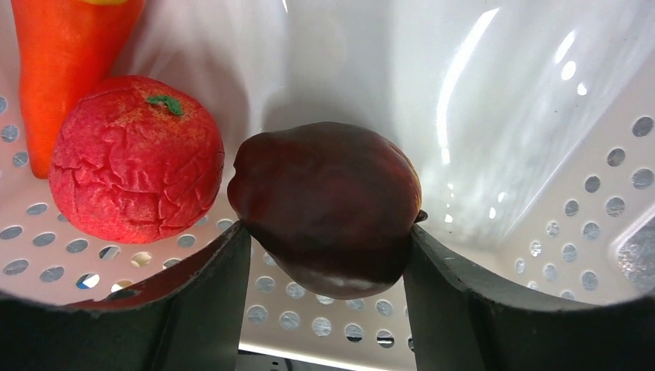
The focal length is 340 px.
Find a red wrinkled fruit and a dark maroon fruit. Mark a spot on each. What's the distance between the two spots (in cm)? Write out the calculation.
Red wrinkled fruit: pixel (135, 158), depth ≈ 11.7 cm
Dark maroon fruit: pixel (327, 204), depth ≈ 11.7 cm
Gap in the image plane ≈ 7.0 cm
Depth gap = 11.7 - 11.7 = 0.0 cm
Straight-line distance = sqrt(gap in the image plane^2 + depth gap^2) = sqrt(7.0^2 + 0.0^2) = 7.0 cm
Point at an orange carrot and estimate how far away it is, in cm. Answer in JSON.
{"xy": [66, 69], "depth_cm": 12.9}
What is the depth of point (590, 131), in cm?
15.2
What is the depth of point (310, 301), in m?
0.158
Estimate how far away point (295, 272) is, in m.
0.126
